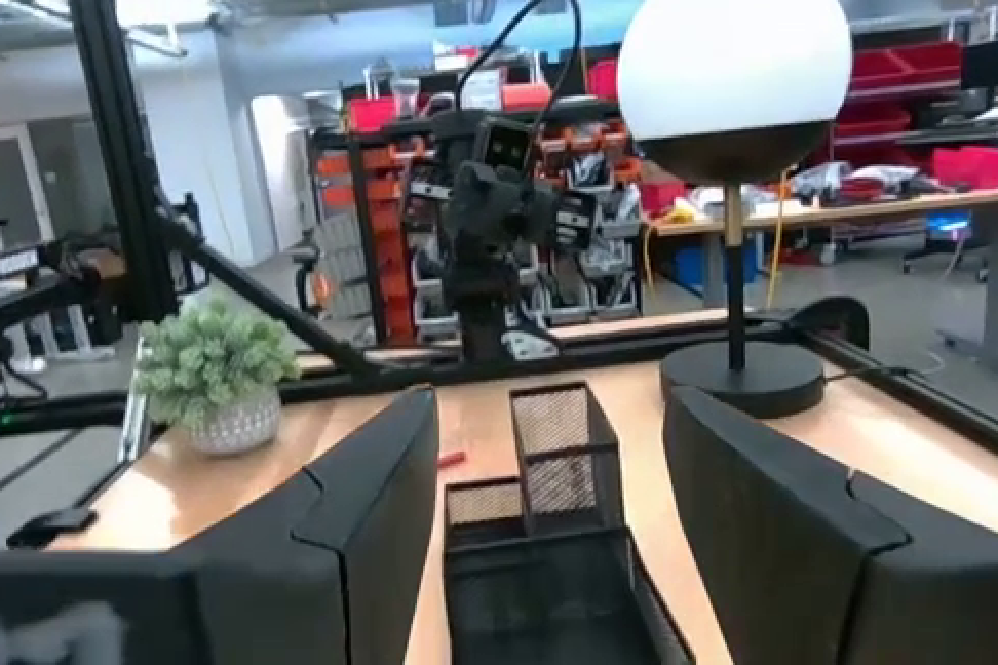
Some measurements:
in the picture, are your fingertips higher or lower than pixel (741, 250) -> lower
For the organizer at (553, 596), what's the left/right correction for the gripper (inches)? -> right by 1.0 inches
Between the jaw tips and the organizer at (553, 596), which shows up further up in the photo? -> the jaw tips
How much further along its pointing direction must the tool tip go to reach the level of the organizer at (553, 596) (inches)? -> 7.2 inches
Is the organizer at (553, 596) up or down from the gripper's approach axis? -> down
